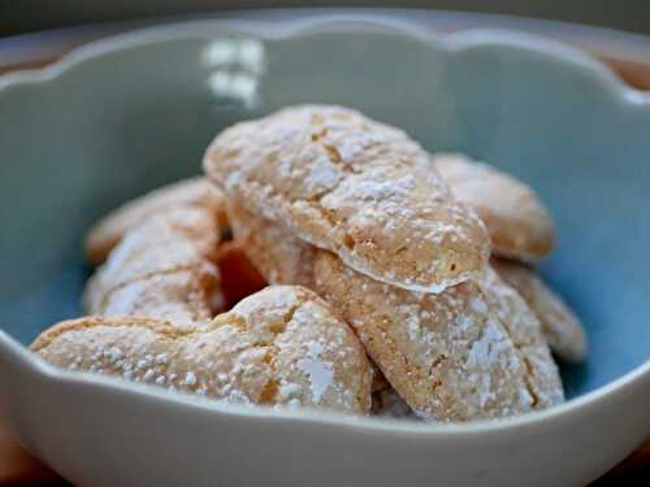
The distance from the camera to point column 627, row 299 exceeds that to point column 416, row 244 by sixty-six millimetres.
The nearer to the camera, of point column 250, row 275 and point column 527, row 359, is point column 527, row 359.
The picture puts the sugar-coated biscuit at column 229, row 353 at a depth of two hundred eighty-six millimetres.
The 3D distance between the sugar-coated biscuit at column 229, row 353 and point column 627, row 299 comes to one hundred twenty-five millimetres.
In the real scene, point column 416, row 244 and point column 250, row 275 are separated by seventy-seven millimetres, point to point.
